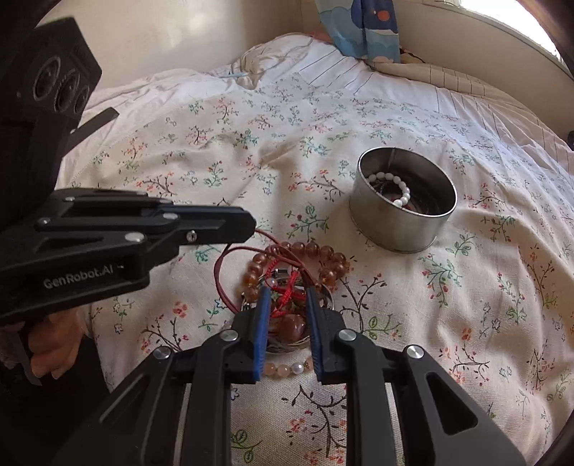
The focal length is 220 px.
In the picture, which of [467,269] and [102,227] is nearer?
[102,227]

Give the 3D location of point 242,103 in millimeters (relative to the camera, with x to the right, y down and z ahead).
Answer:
(-97, -294, 399)

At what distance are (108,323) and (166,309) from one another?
72 mm

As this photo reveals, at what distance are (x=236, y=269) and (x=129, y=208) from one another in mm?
90

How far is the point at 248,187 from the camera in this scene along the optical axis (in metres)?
0.22

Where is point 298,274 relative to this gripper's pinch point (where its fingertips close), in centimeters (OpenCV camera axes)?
(0.6, -1.3, 2.8)

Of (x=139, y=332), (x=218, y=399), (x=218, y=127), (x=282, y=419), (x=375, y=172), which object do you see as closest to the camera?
(x=218, y=399)

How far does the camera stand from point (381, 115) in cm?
34.7

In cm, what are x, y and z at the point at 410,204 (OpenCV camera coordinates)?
(12.8, -3.8, 20.4)

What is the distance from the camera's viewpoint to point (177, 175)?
0.843ft

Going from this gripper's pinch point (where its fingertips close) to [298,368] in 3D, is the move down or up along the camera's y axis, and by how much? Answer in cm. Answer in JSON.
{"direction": "down", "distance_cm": 4.0}

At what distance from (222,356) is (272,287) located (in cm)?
8.5

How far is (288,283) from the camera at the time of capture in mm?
149

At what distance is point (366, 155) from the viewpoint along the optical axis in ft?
0.63

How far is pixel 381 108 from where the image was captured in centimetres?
36.9

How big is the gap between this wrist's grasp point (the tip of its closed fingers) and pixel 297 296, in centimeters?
1.3

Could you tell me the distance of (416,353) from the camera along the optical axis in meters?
0.06

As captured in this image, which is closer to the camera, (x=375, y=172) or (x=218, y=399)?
(x=218, y=399)

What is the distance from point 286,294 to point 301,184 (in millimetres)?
120

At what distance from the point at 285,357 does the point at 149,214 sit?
4.48 inches

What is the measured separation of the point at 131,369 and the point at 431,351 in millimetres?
204

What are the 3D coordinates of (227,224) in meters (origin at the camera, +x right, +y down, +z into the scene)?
(-0.032, -0.009, 0.113)

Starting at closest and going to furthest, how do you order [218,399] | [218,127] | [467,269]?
[218,399], [467,269], [218,127]

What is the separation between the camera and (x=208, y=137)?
33.8 cm

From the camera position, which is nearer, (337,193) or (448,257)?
(448,257)

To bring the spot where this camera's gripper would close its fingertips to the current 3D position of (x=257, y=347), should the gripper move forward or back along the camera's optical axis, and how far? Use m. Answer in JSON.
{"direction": "back", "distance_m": 0.055}

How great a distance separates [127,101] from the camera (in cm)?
31.5
